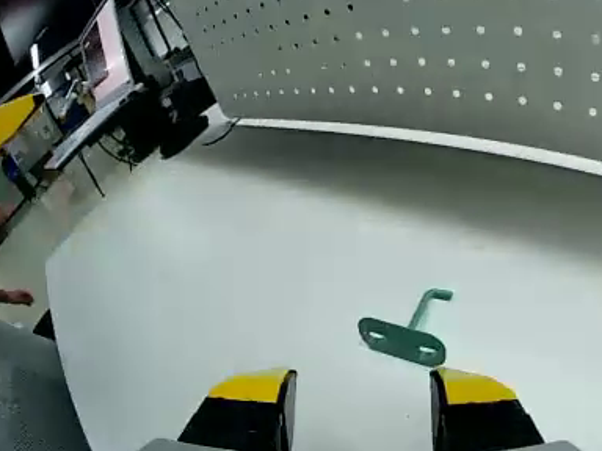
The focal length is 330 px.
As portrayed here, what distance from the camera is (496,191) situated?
0.197m

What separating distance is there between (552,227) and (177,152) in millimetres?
508

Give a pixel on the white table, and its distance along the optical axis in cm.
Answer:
(224, 270), 25.0 cm

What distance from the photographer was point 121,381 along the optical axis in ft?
0.676

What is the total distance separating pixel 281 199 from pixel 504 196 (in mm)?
179

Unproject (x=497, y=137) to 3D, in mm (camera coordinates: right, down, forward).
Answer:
(146, -67, 212)

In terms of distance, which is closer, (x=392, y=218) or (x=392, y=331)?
(x=392, y=331)

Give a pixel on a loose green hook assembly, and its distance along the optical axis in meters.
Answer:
(403, 331), 0.136 meters

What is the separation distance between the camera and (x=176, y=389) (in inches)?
7.29

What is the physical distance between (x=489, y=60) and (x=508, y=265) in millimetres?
136

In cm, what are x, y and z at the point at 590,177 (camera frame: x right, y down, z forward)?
(20.0, -3.3, 16.5)

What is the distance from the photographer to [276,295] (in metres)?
0.211

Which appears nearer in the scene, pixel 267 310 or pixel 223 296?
pixel 267 310

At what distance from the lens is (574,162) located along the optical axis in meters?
0.179

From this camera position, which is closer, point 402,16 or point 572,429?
point 572,429

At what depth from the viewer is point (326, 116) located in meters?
0.333

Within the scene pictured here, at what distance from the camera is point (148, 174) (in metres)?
0.496

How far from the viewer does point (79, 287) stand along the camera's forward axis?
1.103 ft

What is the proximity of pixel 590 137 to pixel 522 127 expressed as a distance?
0.052m
